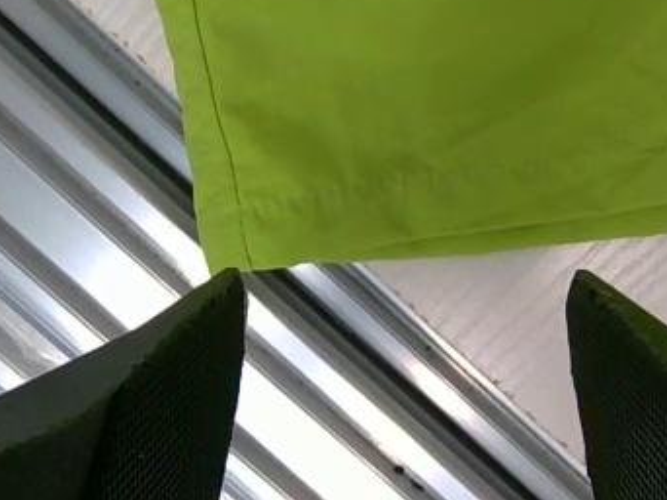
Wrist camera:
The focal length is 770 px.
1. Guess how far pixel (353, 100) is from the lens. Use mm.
Estimated at 228 millimetres.
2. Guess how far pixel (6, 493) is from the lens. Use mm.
Estimated at 68 millimetres.
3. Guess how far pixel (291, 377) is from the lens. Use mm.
Estimated at 265 millimetres.
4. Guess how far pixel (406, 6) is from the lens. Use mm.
Estimated at 220 millimetres.
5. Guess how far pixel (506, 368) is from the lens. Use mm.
Estimated at 248 millimetres.
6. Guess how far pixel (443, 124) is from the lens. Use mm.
Estimated at 226 millimetres.
